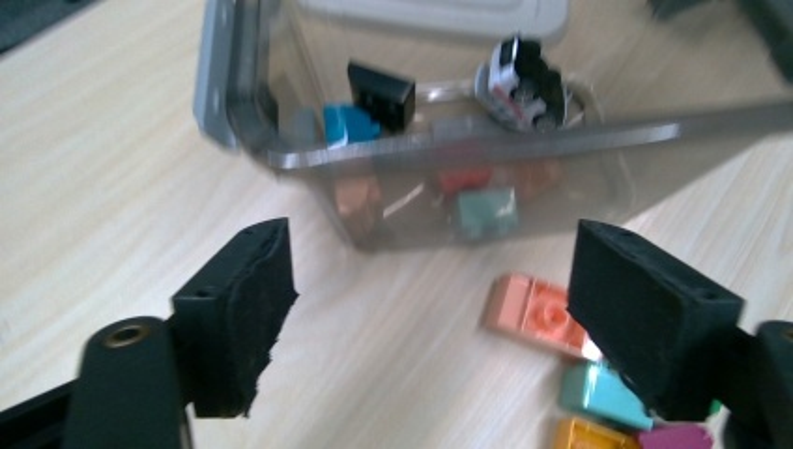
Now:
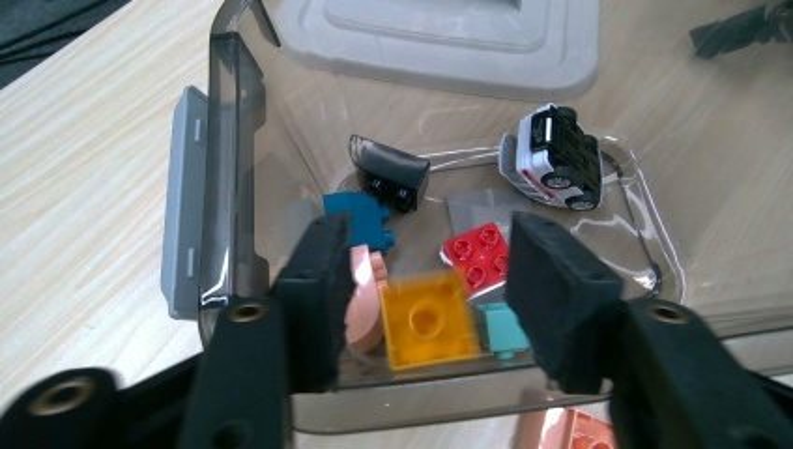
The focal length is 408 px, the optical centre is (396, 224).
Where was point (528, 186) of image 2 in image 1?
[499, 106]
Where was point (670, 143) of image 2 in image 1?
[628, 85]
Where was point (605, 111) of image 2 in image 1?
[574, 61]
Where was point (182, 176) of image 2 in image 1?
[212, 44]
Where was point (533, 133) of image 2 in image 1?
[502, 55]
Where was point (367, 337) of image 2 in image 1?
[356, 213]
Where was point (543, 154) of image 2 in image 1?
[510, 69]
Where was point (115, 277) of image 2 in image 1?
[138, 183]
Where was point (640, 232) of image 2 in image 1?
hidden
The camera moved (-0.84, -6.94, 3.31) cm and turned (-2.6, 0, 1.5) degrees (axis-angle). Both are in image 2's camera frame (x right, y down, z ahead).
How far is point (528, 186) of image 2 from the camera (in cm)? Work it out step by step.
Match in image 1: (499, 106)
Lens distortion: small
Corrected for the turn = (499, 106) rotated by (2.6, 0, -1.5) degrees = (497, 83)
Parallax in y = 83 - 186 = -103 px
Pixels from centre = 83 - 224 = -141 px
Depth = (focal length * move down - pixels from centre * move ahead) / parallax = (408 * (-6.94) - (-141) * 3.31) / (-103) = (-2831.52 - (-466.71)) / (-103) = -2364.81 / (-103) = 23.0 cm
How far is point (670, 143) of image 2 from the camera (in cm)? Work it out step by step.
Match in image 1: (628, 85)
Lens distortion: small
Corrected for the turn = (628, 85) rotated by (2.6, 0, -1.5) degrees = (628, 58)
Parallax in y = 58 - 143 = -85 px
Pixels from centre = 58 - 224 = -166 px
Depth = (focal length * move down - pixels from centre * move ahead) / parallax = (408 * (-6.94) - (-166) * 3.31) / (-85) = (-2831.52 - (-549.46)) / (-85) = -2282.06 / (-85) = 26.8 cm
